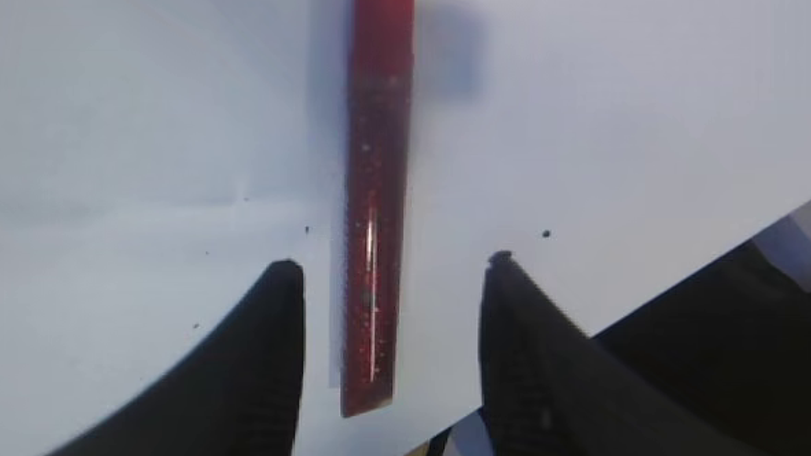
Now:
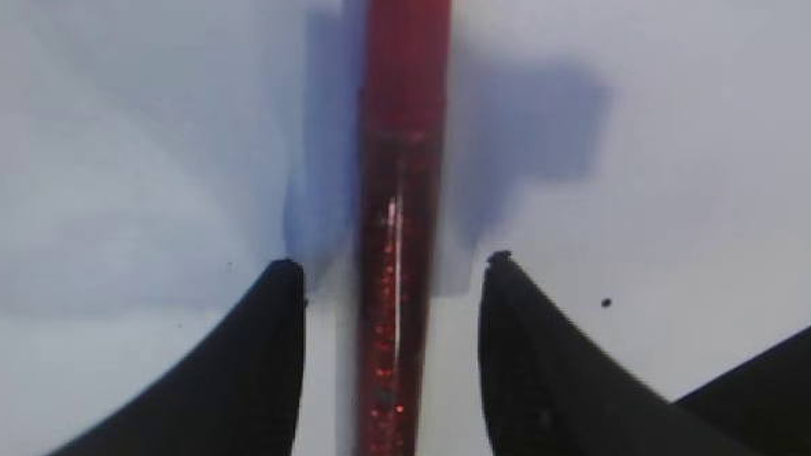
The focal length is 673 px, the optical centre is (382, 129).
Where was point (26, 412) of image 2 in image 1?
[80, 319]
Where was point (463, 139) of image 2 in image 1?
[427, 92]
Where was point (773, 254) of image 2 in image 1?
[675, 194]
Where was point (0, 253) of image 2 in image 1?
[74, 176]
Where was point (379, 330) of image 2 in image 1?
[364, 241]
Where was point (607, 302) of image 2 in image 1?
[546, 234]
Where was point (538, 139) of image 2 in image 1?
[485, 93]
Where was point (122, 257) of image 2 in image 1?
[166, 183]
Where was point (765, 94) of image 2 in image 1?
[655, 60]
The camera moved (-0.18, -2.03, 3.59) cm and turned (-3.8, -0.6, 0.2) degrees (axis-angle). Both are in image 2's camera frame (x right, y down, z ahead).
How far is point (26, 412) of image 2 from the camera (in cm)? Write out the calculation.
Same point in image 1: (80, 319)
Lens distortion: small
Corrected for the turn = (80, 319) rotated by (3.8, 0.6, -0.2) degrees = (94, 272)
Parallax in y = 272 − 412 = -140 px
Pixels from centre = 272 − 129 = 143 px
Depth = (focal length × move down − pixels from centre × move ahead) ÷ parallax = (673 × (-2.03) − 143 × 3.59) ÷ (-140) = (-1366.19 − 513.37) ÷ (-140) = -1879.56 ÷ (-140) = 13.4 cm
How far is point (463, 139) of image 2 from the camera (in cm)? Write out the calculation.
Same point in image 1: (427, 92)
Lens distortion: small
Corrected for the turn = (427, 92) rotated by (3.8, 0.6, -0.2) degrees = (434, 47)
Parallax in y = 47 − 139 = -92 px
Pixels from centre = 47 − 129 = -82 px
Depth = (focal length × move down − pixels from centre × move ahead) ÷ parallax = (673 × (-2.03) − (-82) × 3.59) ÷ (-92) = (-1366.19 − (-294.38)) ÷ (-92) = -1071.81 ÷ (-92) = 11.7 cm
